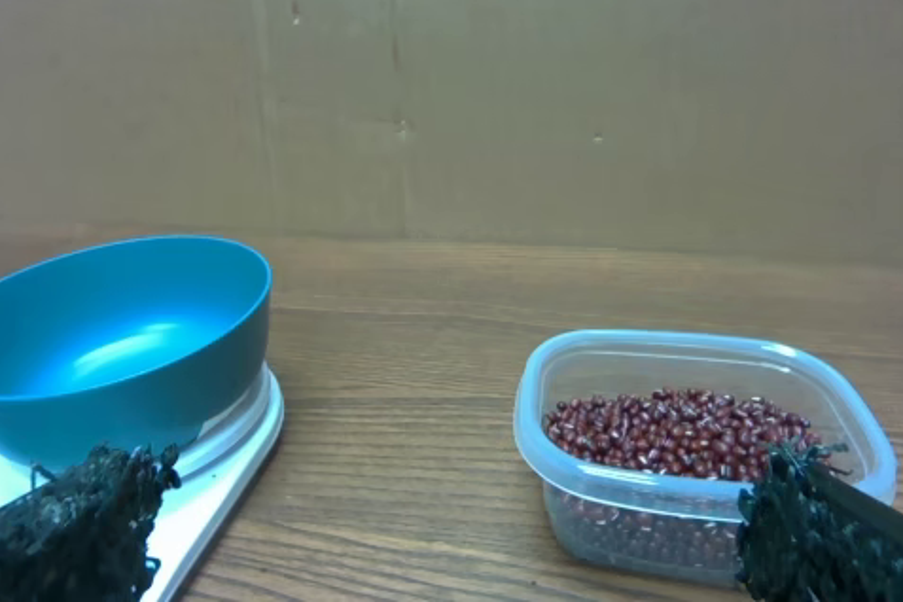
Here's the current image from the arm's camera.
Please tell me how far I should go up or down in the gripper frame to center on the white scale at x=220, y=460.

down 16.1 cm

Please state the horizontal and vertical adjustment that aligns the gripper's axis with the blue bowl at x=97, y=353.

left 22.9 cm, down 14.2 cm

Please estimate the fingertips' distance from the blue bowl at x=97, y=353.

36.7 cm

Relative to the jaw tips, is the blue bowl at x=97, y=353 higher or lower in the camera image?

higher

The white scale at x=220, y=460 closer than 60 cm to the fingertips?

yep

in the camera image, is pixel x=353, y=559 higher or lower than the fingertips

lower

